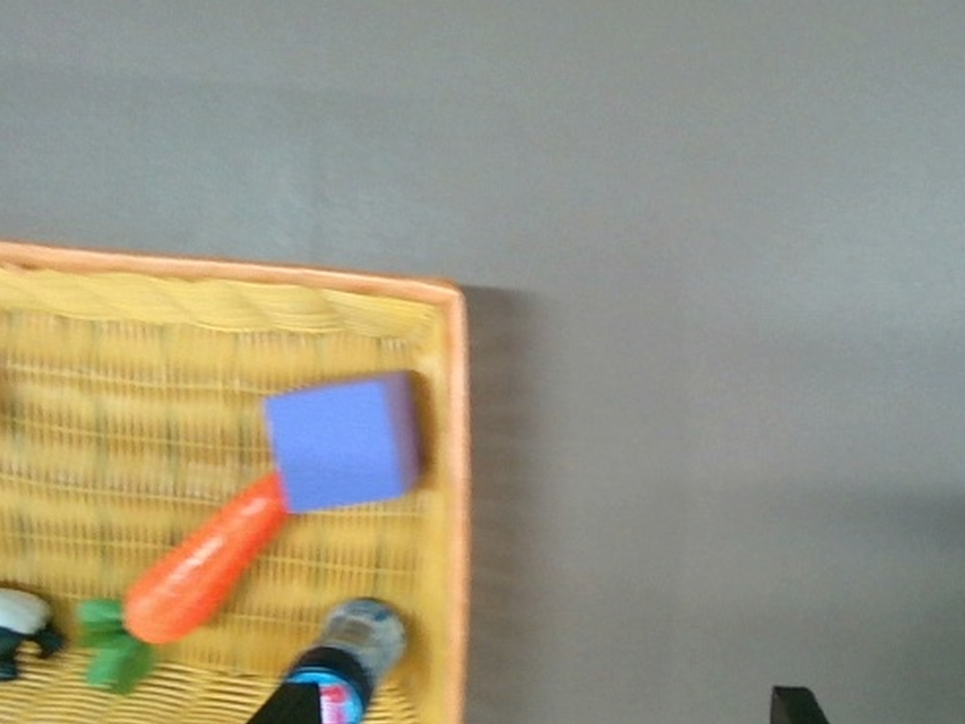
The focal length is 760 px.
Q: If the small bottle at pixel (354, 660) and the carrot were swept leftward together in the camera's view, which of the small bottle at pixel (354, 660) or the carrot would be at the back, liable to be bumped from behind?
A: The small bottle.
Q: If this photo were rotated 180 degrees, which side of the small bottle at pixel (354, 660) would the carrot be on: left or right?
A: Right.
